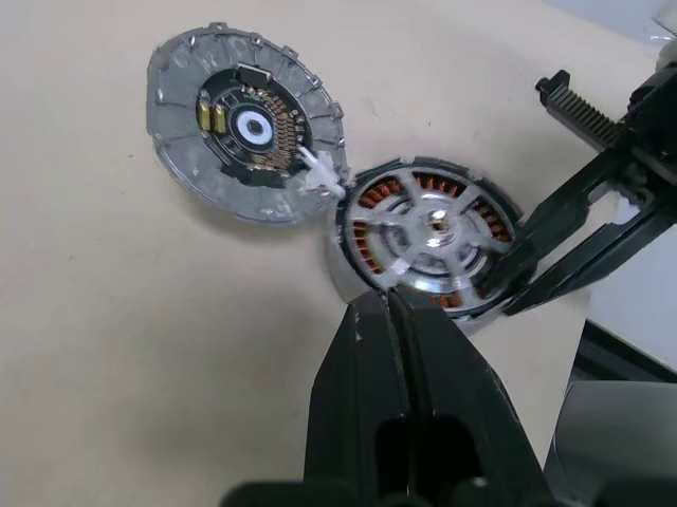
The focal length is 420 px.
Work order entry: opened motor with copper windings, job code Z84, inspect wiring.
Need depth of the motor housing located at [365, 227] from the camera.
176 mm.
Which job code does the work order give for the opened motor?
The job code is Z84.
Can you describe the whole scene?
Two round parts of an opened motor lie on a pale beige surface, one a translucent grey cover holding a dark circuit board and the other a spoked silver part with copper windings. Black gripper fingers reach in from the bottom, and another black gripper comes in from the right, with its fingers at the motor. A grey rounded object is partly visible in the lower right corner.
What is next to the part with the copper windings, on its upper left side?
The translucent grey cover with the dark circuit board is next to it.
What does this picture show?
It shows an opened motor on a pale tabletop, with its round cover and circuit board lying beside the copper-wound part and black gripper jaws close by.
